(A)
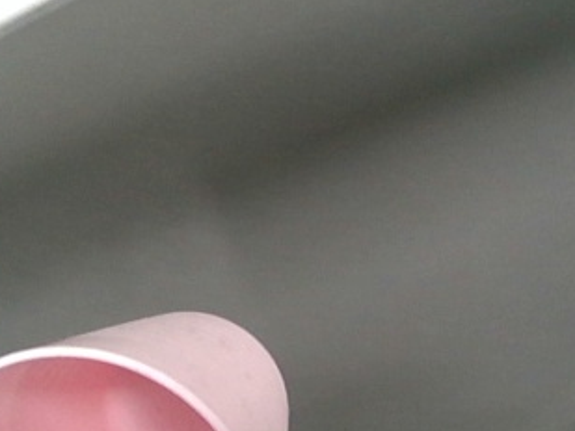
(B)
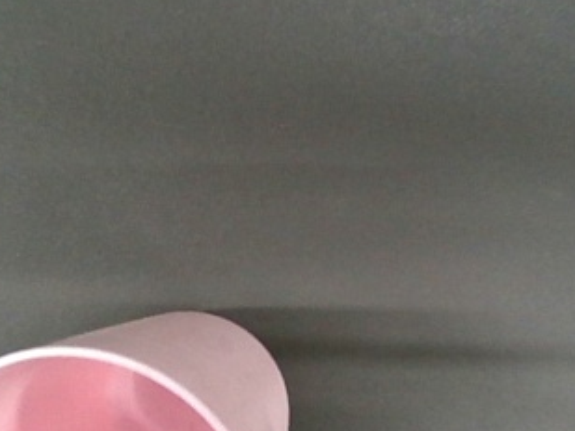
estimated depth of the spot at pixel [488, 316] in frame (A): 53.4 centimeters
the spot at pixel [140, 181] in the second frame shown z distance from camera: 22.0 centimeters
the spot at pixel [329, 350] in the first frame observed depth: 54.9 centimeters
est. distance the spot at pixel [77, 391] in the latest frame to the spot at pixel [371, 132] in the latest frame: 11.2 centimeters
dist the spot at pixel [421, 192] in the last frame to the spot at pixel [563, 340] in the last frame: 6.5 centimeters
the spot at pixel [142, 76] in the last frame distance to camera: 21.6 centimeters
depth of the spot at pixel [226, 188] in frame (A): 55.6 centimeters
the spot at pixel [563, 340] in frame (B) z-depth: 22.0 centimeters
